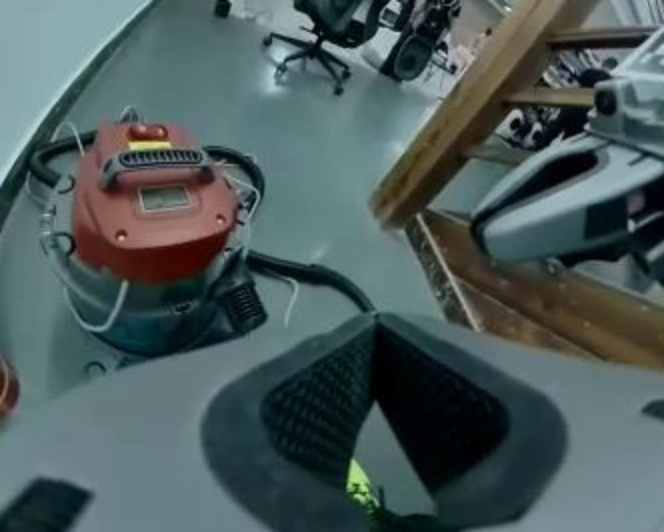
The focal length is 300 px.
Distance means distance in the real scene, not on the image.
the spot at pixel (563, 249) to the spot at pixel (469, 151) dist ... 35.8 inches
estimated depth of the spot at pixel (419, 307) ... 42.6 inches
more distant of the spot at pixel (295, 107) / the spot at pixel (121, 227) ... The spot at pixel (295, 107)
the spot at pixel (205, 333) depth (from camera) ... 25.0 inches
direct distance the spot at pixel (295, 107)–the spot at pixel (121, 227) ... 55.3 inches
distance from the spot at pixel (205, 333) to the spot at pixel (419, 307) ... 28.4 inches
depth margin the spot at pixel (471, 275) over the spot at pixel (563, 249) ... 35.0 inches
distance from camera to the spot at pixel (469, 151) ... 34.9 inches
